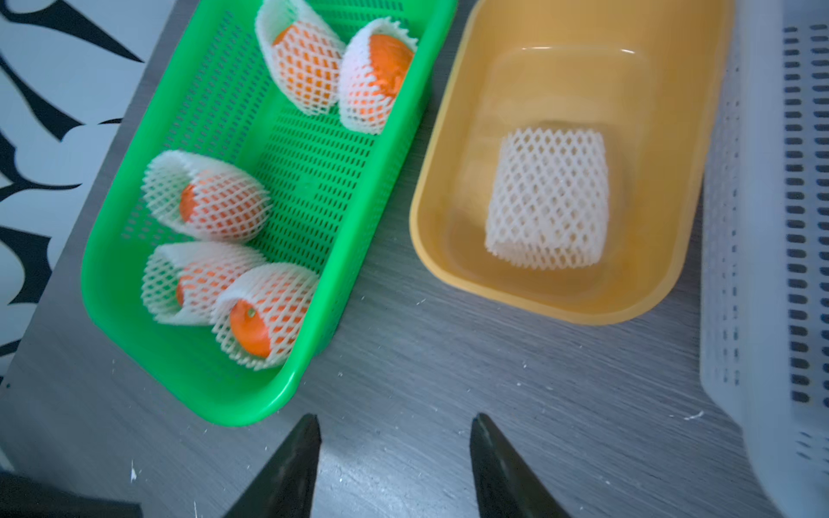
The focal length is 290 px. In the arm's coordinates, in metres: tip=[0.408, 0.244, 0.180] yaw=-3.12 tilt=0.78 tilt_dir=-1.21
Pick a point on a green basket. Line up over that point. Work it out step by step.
Green basket: pixel (90, 277)
Spot straight below the gripper: (462, 377)
Offset right in the picture: about -0.326 m
Offset up in the picture: about 0.080 m
Picture right, in the arm's axes = (cos(yaw), sin(yaw)) = (cos(-3.12), sin(-3.12)) = (-1.000, -0.022)
Picture up, in the arm's axes = (-sin(yaw), cos(yaw)) = (0.022, -1.000)
Move = offset right * picture right + offset up * picture up = -0.326 * (-1.000, -0.022) + 0.080 * (0.022, -1.000) = (0.328, -0.073) m
New position = tip + move = (0.408, 0.244) + (0.328, -0.073) = (0.736, 0.171) m
Distance to move = sqrt(0.328^2 + (-0.073)^2) = 0.336 m
Already lined up (within 0.02 m)? 0.336 >= 0.02, so no
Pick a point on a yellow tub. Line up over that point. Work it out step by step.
Yellow tub: pixel (430, 178)
Spot straight below the gripper: (462, 377)
Offset right in the picture: about -0.010 m
Offset up in the picture: about 0.140 m
Picture right, in the arm's axes = (cos(yaw), sin(yaw)) = (cos(-3.12), sin(-3.12)) = (-1.000, -0.022)
Picture up, in the arm's axes = (-sin(yaw), cos(yaw)) = (0.022, -1.000)
Move = offset right * picture right + offset up * picture up = -0.010 * (-1.000, -0.022) + 0.140 * (0.022, -1.000) = (0.013, -0.140) m
New position = tip + move = (0.408, 0.244) + (0.013, -0.140) = (0.421, 0.104) m
Distance to move = sqrt(0.013^2 + (-0.140)^2) = 0.141 m
Already lined up (within 0.02 m)? 0.141 >= 0.02, so no
